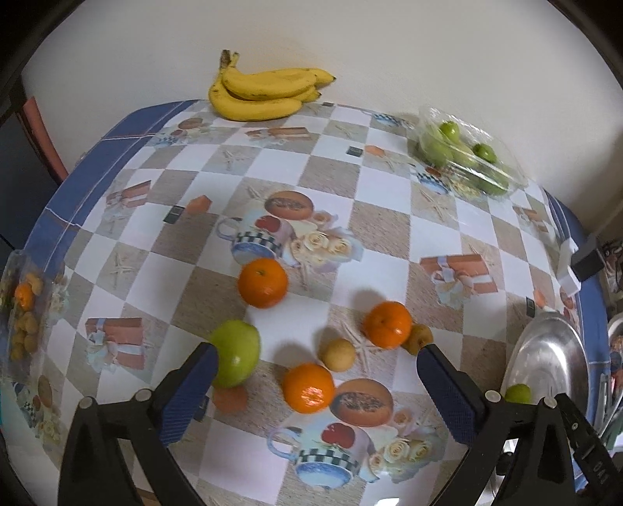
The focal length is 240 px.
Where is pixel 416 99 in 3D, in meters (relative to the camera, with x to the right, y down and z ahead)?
(0.185, -0.320, 0.322)

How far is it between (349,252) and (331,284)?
0.038 metres

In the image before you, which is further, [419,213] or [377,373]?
[419,213]

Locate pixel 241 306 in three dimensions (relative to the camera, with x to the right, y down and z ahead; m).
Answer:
(-0.063, 0.028, 0.197)

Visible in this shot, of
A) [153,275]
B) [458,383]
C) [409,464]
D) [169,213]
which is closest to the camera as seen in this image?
[458,383]

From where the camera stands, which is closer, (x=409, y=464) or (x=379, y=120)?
(x=409, y=464)

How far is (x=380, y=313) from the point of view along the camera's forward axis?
0.567 ft

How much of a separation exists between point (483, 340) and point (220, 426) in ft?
0.830

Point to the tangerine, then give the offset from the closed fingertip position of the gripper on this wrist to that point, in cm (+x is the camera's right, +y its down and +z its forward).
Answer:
(308, 387), offset (-0.4, 3.9, 1.4)

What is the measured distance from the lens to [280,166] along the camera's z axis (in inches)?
10.74

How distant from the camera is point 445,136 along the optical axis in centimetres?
26.5

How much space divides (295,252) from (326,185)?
0.319 ft

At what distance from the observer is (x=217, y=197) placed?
248mm

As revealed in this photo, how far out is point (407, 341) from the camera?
0.574 feet

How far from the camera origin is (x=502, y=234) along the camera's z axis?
0.254 meters

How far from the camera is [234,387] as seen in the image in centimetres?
16.7

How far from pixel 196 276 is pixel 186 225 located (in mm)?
66

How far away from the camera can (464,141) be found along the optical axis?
1.024 ft
